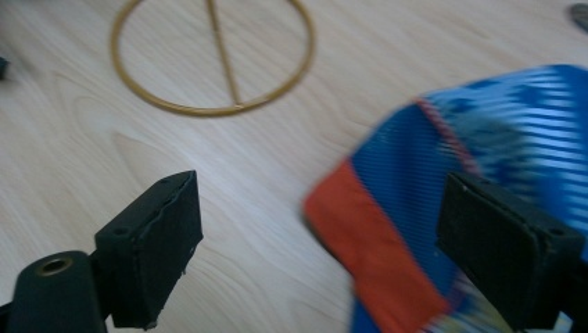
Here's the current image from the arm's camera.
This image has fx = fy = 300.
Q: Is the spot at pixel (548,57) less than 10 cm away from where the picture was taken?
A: no
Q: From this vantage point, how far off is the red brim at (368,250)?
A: 16.1 cm
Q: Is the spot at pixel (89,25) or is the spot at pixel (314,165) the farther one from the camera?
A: the spot at pixel (89,25)
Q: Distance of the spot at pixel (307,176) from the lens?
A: 19.3 cm
